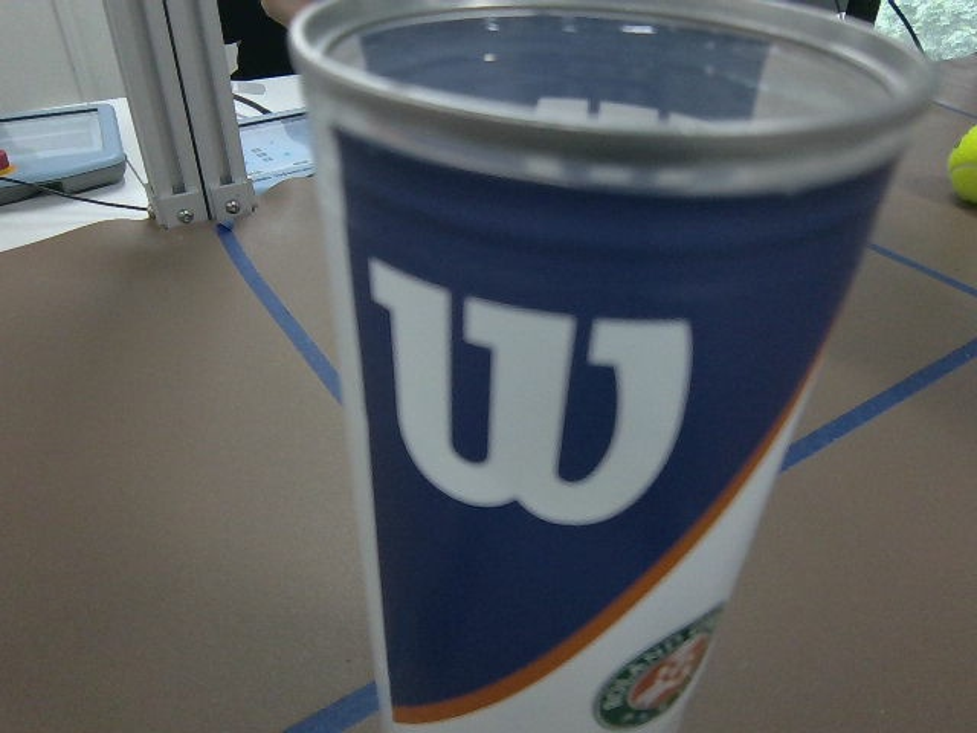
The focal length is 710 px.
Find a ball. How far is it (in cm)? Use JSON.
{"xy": [962, 164], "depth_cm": 56.4}
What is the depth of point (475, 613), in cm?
10.6
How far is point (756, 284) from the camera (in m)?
0.081
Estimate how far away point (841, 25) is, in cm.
9.5
